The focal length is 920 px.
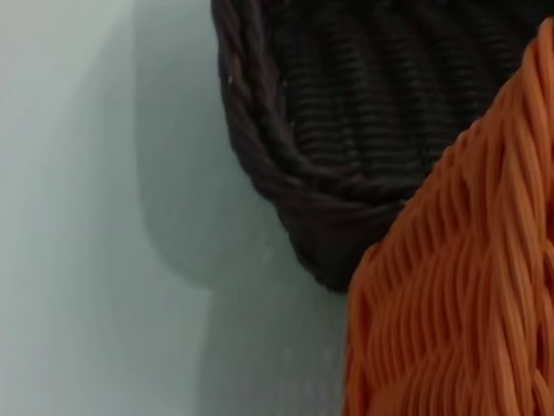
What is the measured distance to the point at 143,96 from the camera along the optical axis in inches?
17.32

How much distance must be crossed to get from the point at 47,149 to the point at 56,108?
0.024 meters

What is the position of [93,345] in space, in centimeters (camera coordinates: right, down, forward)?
(-7.5, 5.6, 37.2)

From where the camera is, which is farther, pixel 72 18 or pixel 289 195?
pixel 72 18

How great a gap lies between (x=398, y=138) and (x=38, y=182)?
0.536 feet

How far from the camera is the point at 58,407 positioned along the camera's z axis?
358 mm

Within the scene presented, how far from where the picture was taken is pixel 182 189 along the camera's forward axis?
0.413 m

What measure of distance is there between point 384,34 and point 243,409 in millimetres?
208

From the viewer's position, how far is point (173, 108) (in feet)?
1.434

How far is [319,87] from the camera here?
0.446 meters

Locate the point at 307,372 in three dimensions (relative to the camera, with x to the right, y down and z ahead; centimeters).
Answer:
(1.2, 6.6, 37.0)

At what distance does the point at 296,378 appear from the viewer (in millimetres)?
369

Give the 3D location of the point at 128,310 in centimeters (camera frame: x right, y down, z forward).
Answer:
(-6.2, 4.3, 38.1)

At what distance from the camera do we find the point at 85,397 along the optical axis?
36.1 centimetres

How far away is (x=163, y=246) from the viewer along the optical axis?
397 millimetres

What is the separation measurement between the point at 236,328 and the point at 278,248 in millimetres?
42

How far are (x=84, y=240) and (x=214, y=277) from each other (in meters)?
0.060

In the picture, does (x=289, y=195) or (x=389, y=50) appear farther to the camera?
(x=389, y=50)

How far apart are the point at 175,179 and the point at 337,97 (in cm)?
8.8

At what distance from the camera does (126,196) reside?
0.409m
